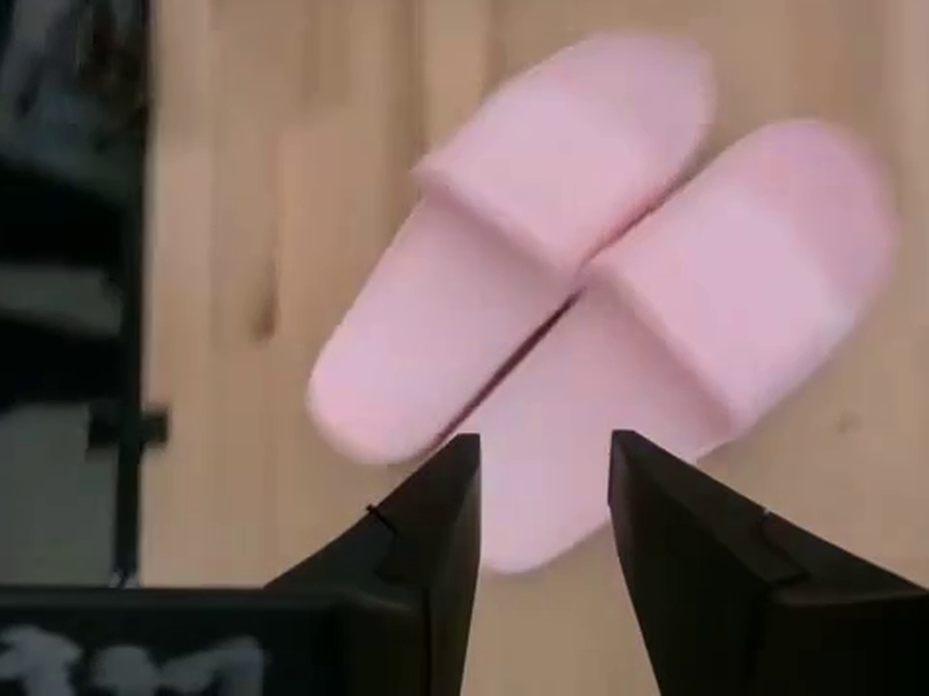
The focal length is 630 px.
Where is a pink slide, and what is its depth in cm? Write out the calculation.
Pixel: (568, 155)
Opposite edges: (422, 161), (567, 295)
Apparent size = sqrt((567 - 422)**2 + (295 - 161)**2) = 197 px
Real size ~ 9.1 cm
Distance from the camera = focal length * real size / apparent size = 630 * 9.1 / 197 = 29.1 cm
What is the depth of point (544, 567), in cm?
31.8
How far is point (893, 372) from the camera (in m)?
0.282
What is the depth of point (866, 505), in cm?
28.0
